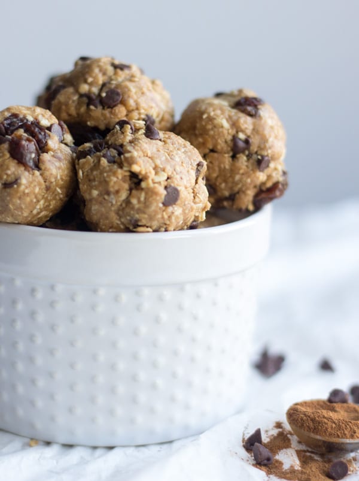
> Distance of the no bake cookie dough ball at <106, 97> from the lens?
305 mm.
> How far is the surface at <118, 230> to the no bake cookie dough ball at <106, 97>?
44 mm.
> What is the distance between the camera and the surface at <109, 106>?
305 mm.
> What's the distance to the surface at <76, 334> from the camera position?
297 mm.
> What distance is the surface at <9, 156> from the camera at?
281 mm.
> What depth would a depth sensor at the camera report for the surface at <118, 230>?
289 mm.
